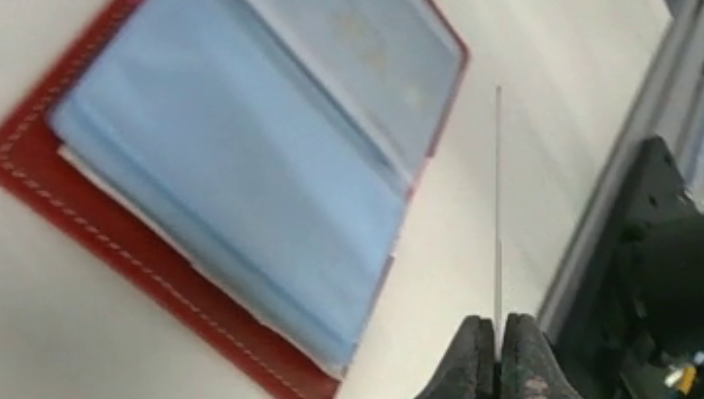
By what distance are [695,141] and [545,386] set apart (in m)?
0.43

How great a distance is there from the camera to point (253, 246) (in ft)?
0.70

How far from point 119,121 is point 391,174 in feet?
0.29

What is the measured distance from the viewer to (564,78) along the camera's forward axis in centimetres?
38.4

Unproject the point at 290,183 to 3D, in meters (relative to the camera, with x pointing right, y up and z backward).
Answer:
(-0.015, 0.004, -0.228)

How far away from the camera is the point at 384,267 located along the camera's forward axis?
0.813ft

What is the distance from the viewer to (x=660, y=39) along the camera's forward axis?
495 mm

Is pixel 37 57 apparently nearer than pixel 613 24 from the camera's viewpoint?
Yes

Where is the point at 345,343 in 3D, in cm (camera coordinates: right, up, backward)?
(-0.1, -3.9, -22.9)

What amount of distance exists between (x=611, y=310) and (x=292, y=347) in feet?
0.57

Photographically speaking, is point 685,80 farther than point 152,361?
Yes

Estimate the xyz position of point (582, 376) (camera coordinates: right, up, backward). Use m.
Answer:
(0.089, -0.069, -0.315)

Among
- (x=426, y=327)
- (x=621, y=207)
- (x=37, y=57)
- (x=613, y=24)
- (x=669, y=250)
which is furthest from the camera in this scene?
(x=613, y=24)

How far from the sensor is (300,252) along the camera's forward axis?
0.23 metres

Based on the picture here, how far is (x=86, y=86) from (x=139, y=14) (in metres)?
0.03

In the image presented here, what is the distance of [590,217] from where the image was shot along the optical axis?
0.37 m

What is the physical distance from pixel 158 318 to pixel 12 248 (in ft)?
0.11

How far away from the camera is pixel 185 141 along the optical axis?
208mm

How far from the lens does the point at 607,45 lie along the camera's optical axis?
0.43 m

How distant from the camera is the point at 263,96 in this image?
230 millimetres

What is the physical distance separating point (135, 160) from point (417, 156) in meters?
0.10

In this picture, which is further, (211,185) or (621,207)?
(621,207)

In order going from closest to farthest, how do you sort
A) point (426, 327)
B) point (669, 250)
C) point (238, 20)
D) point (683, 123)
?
point (238, 20), point (426, 327), point (669, 250), point (683, 123)
